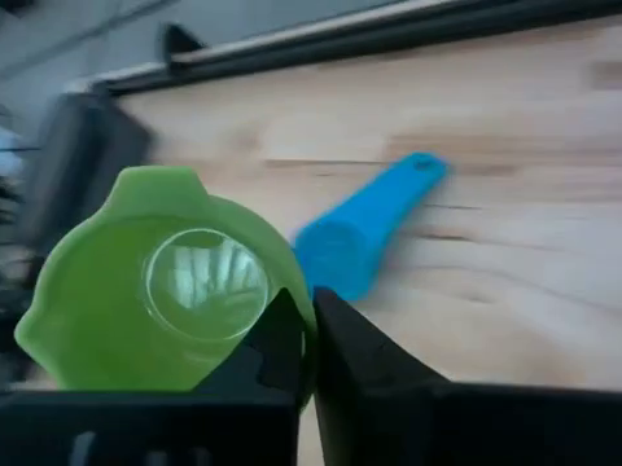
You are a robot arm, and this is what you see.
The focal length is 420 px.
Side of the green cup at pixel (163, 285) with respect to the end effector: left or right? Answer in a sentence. For alignment with the green cup at pixel (163, 285), the direction of travel is left.
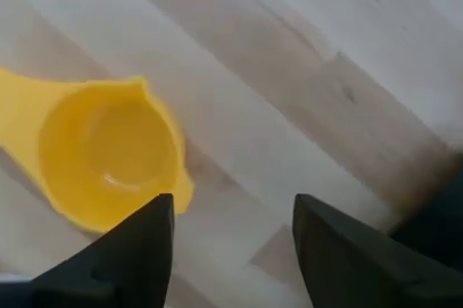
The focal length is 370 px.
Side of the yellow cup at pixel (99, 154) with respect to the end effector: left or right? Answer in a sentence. For alignment with the yellow cup at pixel (99, 154), the direction of travel is left.
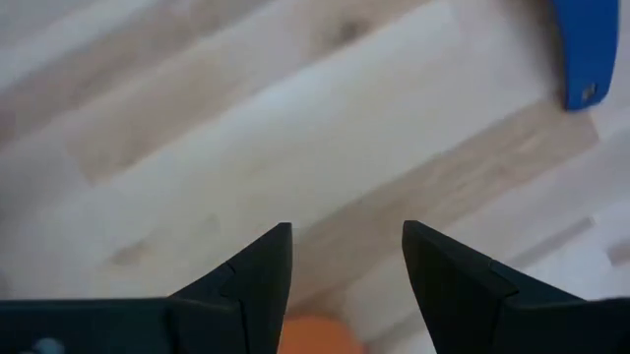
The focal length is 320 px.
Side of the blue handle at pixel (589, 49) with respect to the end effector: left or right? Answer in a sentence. For alignment with the blue handle at pixel (589, 49), the direction of travel is right.
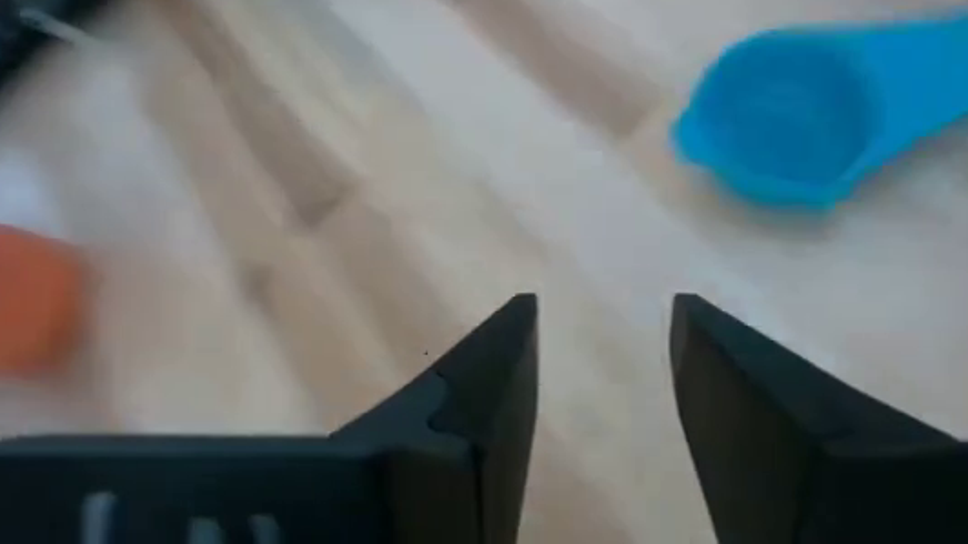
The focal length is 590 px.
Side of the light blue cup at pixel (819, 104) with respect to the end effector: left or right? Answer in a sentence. For alignment with the light blue cup at pixel (819, 104), the direction of travel is right.
